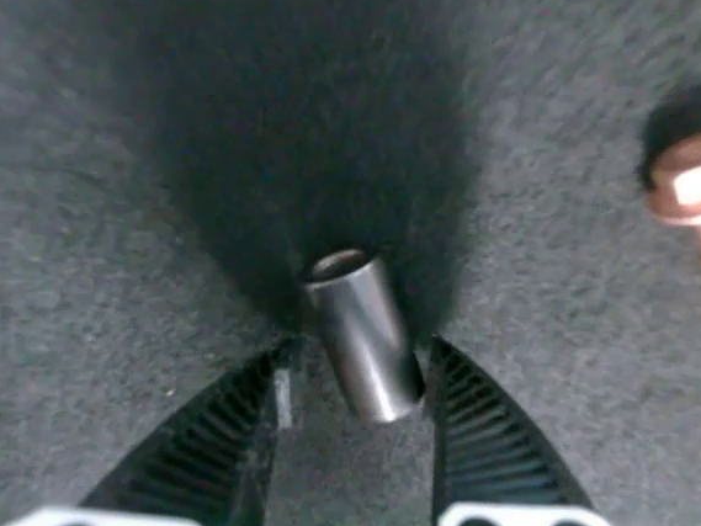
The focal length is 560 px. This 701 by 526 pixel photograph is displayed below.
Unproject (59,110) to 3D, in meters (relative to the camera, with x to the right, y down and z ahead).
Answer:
(-0.065, -0.034, 0.124)

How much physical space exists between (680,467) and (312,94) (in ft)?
0.473

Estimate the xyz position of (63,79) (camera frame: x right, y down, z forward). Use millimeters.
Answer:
(-63, -40, 122)

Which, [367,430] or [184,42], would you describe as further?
[367,430]

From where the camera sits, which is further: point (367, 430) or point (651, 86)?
point (367, 430)

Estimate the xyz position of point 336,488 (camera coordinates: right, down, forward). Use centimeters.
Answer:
(-0.4, 6.5, 16.1)

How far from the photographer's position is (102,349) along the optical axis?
14.4cm

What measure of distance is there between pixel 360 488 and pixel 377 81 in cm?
11.1

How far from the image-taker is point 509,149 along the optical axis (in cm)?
12.8

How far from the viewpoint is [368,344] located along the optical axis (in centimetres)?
11.7

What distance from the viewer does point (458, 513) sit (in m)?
0.079

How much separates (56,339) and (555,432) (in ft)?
0.444

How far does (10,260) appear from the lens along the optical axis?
0.135 meters

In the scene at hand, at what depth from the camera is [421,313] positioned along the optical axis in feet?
0.466

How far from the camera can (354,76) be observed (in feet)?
0.398

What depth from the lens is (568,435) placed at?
6.15 inches

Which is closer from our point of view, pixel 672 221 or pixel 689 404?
pixel 672 221

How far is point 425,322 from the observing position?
5.62 inches

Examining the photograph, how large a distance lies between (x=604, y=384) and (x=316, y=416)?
77mm

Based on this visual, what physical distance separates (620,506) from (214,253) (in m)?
0.137

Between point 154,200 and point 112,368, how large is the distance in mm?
49
